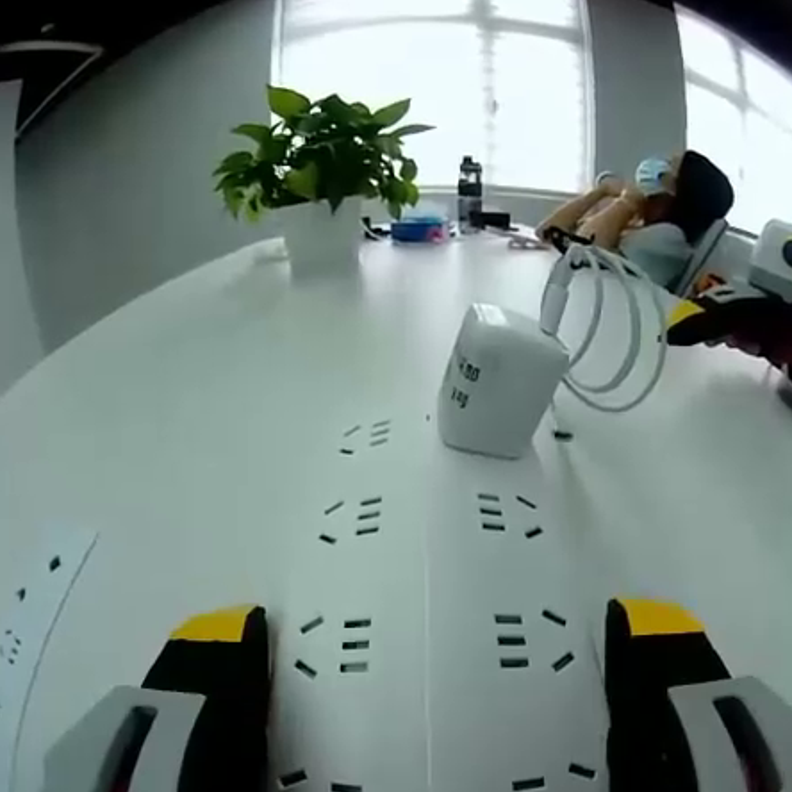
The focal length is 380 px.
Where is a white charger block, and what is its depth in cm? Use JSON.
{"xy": [505, 370], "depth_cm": 12.8}
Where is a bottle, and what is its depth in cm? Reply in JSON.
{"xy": [470, 186], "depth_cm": 91.3}
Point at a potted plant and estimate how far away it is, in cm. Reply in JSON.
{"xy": [334, 150], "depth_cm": 44.5}
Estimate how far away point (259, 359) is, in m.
0.29
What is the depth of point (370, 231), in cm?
89.7
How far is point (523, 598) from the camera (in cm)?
9.3
